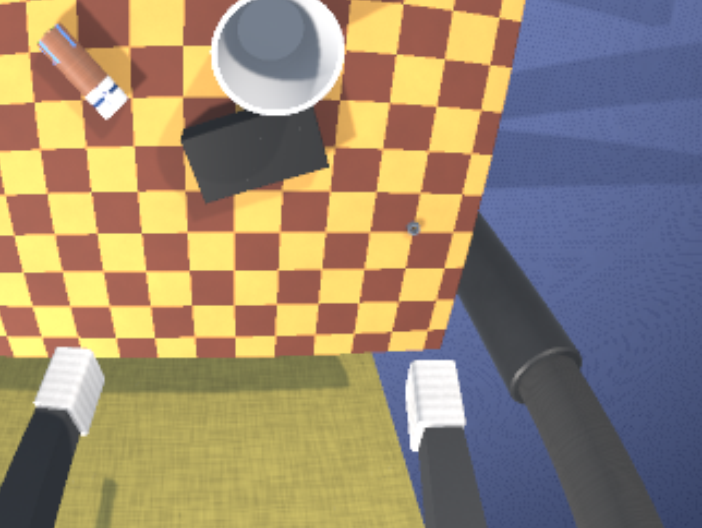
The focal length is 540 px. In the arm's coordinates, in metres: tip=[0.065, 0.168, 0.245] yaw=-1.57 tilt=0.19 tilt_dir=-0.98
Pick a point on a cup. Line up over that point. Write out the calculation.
Cup: pixel (277, 51)
Where the gripper would land: (239, 51)
Error right in the picture ≈ 0.025 m
Error up in the picture ≈ -0.004 m
Picture right, in the arm's axes = (cos(yaw), sin(yaw)) = (cos(-1.57), sin(-1.57)) = (0.001, -1.000)
Picture up, in the arm's axes = (-sin(yaw), cos(yaw)) = (1.000, 0.001)
Move = error right * picture right + error up * picture up = 0.025 * (0.001, -1.000) + (-0.004) * (1.000, 0.001) = (-0.004, -0.025) m
Goal = tip + move = (0.065, 0.168) + (-0.004, -0.025) = (0.061, 0.143) m
Length of the move = sqrt((-0.004)^2 + (-0.025)^2) = 0.025 m
Already lined up (within 0.02 m)? 0.025 >= 0.02, so no
